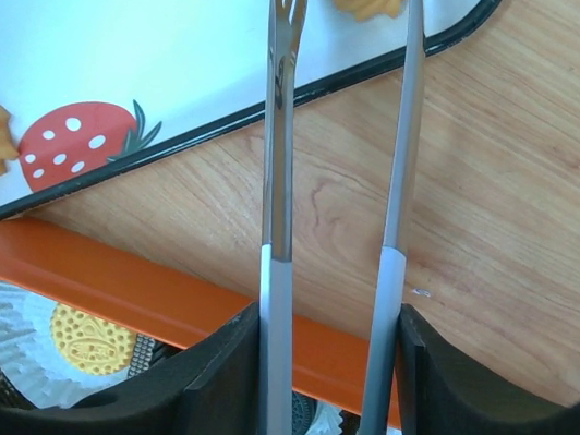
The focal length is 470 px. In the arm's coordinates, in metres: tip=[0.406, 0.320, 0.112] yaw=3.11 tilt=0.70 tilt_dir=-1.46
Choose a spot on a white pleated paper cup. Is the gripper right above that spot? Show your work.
White pleated paper cup: pixel (47, 379)
Where the gripper would land: (358, 261)
Offset right in the picture ≈ -0.169 m
Offset up in the picture ≈ -0.067 m
Picture right, in the arm's axes = (cos(yaw), sin(yaw)) = (cos(3.11), sin(3.11)) = (-1.000, 0.032)
Picture up, in the arm's axes = (-sin(yaw), cos(yaw)) = (-0.032, -1.000)
Move = offset right × picture right + offset up × picture up = -0.169 × (-1.000, 0.032) + (-0.067) × (-0.032, -1.000) = (0.171, 0.062) m
Target = tip + move = (0.406, 0.320) + (0.171, 0.062) = (0.577, 0.382) m
Distance to move = √(0.171² + 0.062²) = 0.182 m
Lined up (within 0.02 m)? 0.182 ≥ 0.02, so no
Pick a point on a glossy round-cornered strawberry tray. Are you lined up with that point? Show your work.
Glossy round-cornered strawberry tray: pixel (121, 76)
Where the gripper would land: (358, 261)
Offset right in the picture ≈ -0.112 m
Offset up in the picture ≈ 0.089 m
Picture right, in the arm's axes = (cos(yaw), sin(yaw)) = (cos(3.11), sin(3.11)) = (-1.000, 0.032)
Picture up, in the arm's axes = (-sin(yaw), cos(yaw)) = (-0.032, -1.000)
Move = offset right × picture right + offset up × picture up = -0.112 × (-1.000, 0.032) + 0.089 × (-0.032, -1.000) = (0.109, -0.093) m
Target = tip + move = (0.406, 0.320) + (0.109, -0.093) = (0.515, 0.227) m
Distance to move = √(0.109² + (-0.093)²) = 0.143 m
Lined up (within 0.02 m)? 0.143 ≥ 0.02, so no
